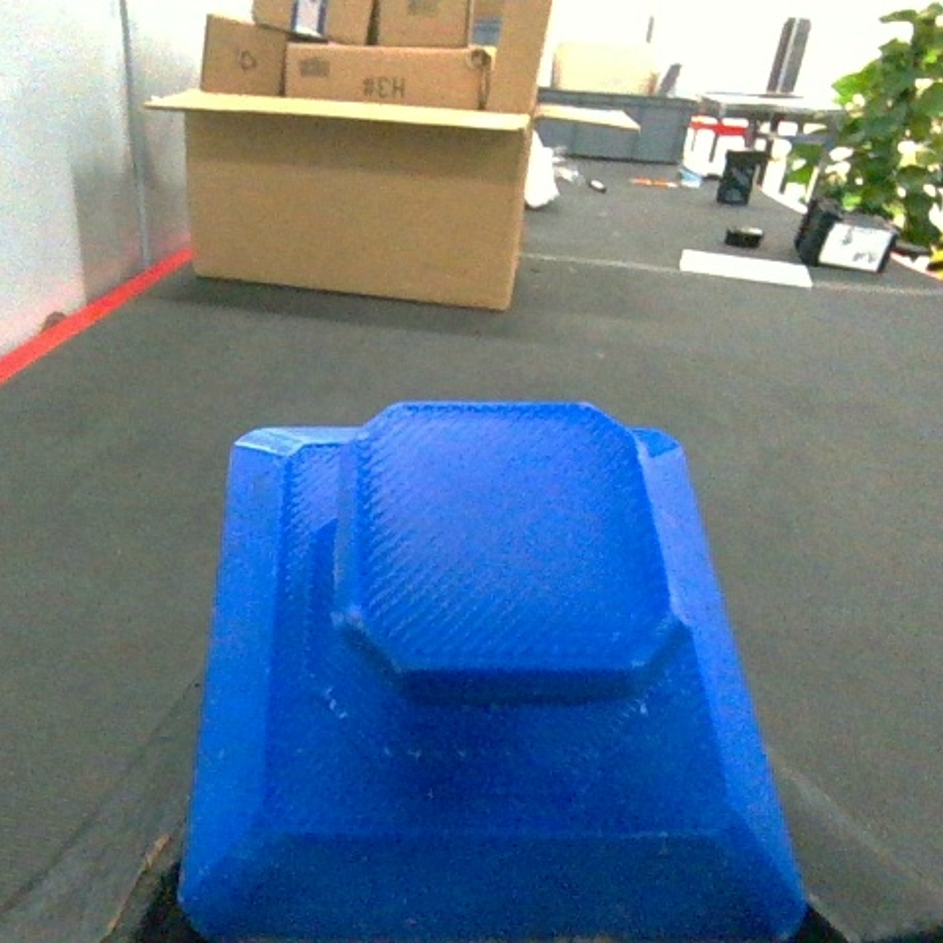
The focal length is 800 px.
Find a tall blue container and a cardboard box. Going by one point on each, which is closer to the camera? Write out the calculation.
Tall blue container: pixel (480, 731), depth ~ 6.2 cm
Cardboard box: pixel (336, 73), depth ~ 101.8 cm
Comparison: 6.2 < 101.8
Answer: tall blue container
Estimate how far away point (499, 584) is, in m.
0.062
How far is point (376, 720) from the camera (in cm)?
6.2
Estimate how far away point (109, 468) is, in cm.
66.0
